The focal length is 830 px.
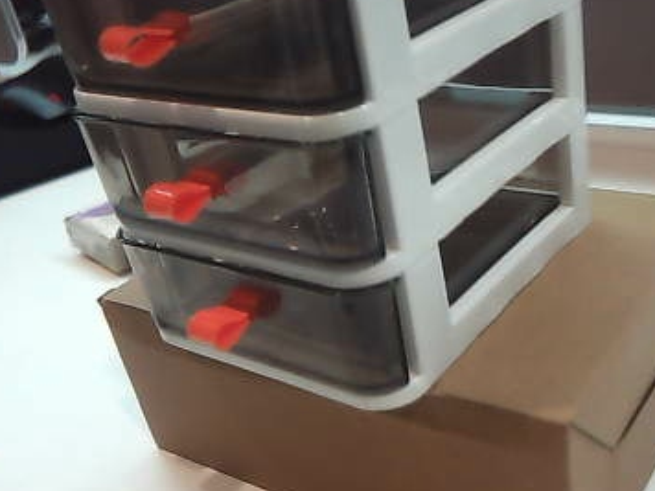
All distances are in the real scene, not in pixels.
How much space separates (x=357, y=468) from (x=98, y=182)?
21.70 inches

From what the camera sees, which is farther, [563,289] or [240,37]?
[563,289]

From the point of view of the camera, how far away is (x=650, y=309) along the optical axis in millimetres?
317

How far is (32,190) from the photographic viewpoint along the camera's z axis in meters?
0.84

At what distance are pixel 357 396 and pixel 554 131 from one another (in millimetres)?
138

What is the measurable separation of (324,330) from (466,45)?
10.8cm

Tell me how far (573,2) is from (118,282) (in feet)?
1.32

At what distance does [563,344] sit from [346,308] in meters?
0.08

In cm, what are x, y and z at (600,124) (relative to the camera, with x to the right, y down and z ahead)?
(23.9, -10.7, 71.9)

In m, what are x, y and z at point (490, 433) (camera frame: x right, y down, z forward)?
(0.056, 0.065, 0.283)

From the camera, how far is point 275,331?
30.9 cm

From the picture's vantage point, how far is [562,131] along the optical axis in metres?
0.34

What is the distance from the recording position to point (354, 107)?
24.7cm

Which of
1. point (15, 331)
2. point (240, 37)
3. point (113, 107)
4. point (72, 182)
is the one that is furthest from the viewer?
point (72, 182)

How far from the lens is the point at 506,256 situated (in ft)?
1.09

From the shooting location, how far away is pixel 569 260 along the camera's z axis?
0.35m

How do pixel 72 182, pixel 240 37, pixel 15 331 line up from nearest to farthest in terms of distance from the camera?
1. pixel 240 37
2. pixel 15 331
3. pixel 72 182

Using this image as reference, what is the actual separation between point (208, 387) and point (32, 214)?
18.29 inches

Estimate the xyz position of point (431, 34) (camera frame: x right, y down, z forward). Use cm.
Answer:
(3.3, -6.6, 26.5)

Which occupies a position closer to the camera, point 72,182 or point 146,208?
point 146,208

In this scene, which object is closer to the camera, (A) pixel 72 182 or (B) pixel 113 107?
(B) pixel 113 107

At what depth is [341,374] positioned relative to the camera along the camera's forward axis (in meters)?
0.30

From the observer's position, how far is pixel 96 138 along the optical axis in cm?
32.4
